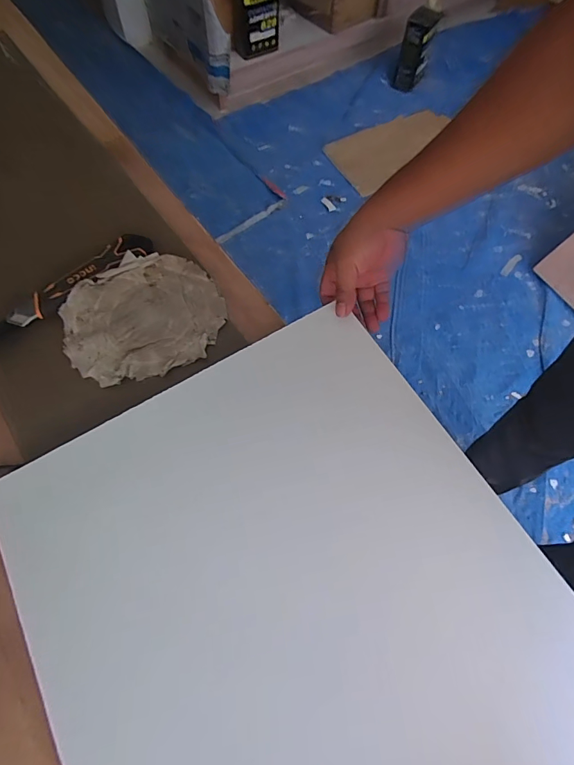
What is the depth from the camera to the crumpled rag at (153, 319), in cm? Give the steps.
Edges: (58, 315), (227, 315)
True span parallel to the image plane ≈ 20.4 cm
Span in the image = 227 - 58 = 169 px
Focal length ≈ 420 px
Depth = focal length × true span / span in the image = 420 × 20.4 / 169 = 50.7 cm
